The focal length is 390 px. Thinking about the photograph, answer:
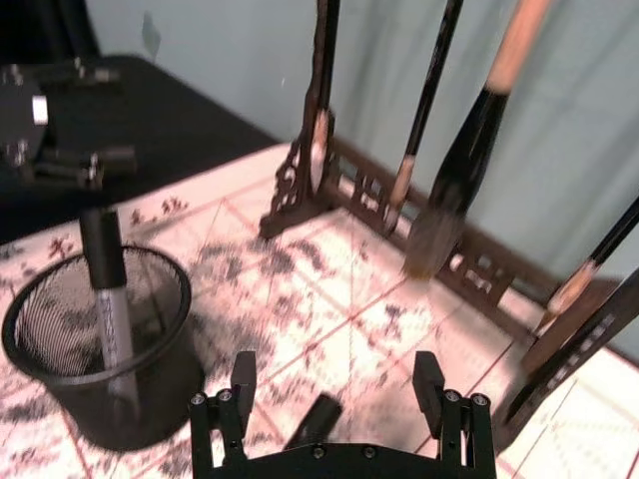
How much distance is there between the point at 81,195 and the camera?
411 millimetres

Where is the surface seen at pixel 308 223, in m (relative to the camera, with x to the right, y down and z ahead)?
(-0.009, -0.017, 0.410)

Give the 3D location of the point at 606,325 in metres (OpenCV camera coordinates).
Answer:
(0.153, 0.046, 0.206)

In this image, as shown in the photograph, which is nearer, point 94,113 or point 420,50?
point 420,50

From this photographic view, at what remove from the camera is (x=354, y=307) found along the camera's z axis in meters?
0.334

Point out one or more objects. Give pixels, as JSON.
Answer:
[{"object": "black wire-mesh pen holder", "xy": [60, 329]}]

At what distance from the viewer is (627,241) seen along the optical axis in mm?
298

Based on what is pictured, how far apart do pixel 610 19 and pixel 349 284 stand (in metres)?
0.263

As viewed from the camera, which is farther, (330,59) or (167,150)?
(167,150)

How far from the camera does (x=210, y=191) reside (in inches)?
17.13

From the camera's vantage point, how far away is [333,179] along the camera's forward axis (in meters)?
0.364

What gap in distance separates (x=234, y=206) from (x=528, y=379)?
1.011ft

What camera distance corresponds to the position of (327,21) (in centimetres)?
25.7

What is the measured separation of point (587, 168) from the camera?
0.296 m

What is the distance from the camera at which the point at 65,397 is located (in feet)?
0.618

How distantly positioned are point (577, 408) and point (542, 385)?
86mm

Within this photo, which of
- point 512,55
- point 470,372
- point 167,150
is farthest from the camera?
point 167,150

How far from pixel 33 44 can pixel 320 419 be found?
3.027 feet
